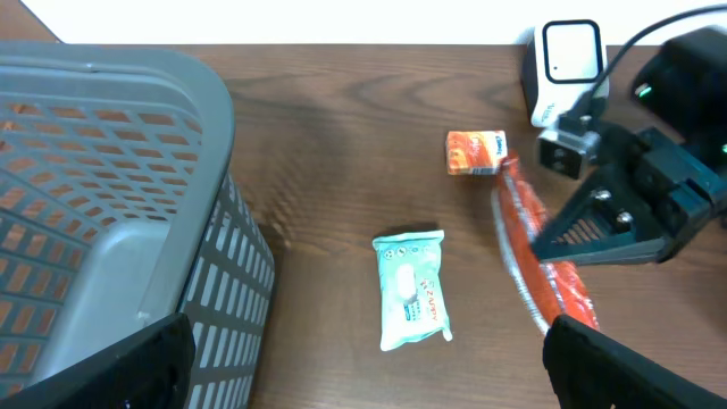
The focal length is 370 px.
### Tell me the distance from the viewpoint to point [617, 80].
540 mm

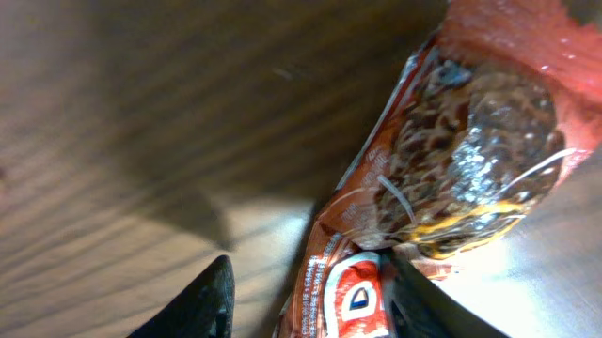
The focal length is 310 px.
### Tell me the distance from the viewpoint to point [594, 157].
87 mm

